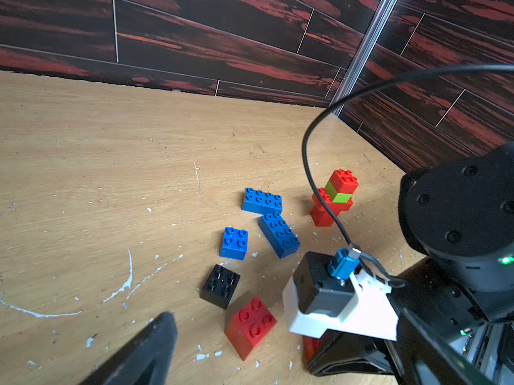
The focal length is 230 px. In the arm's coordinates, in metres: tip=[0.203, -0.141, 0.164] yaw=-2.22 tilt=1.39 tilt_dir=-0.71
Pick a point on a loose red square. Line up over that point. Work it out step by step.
Loose red square: pixel (251, 326)
Going straight down, the gripper lands: below the picture
Offset right in the picture: about 0.017 m
Offset up in the picture: about 0.048 m
Picture right, in the arm's axes = (cos(yaw), sin(yaw)) = (cos(-2.22), sin(-2.22)) = (-0.605, -0.797)
Picture up, in the arm's axes = (-sin(yaw), cos(yaw)) = (0.797, -0.605)
Move = offset right * picture right + offset up * picture up = 0.017 * (-0.605, -0.797) + 0.048 * (0.797, -0.605) = (0.028, -0.043) m
Goal = tip + move = (0.203, -0.141) + (0.028, -0.043) = (0.231, -0.184) m
Distance to move = sqrt(0.028^2 + (-0.043)^2) = 0.051 m
Lined up to begin with (within 0.02 m)? 0.051 >= 0.02, so no
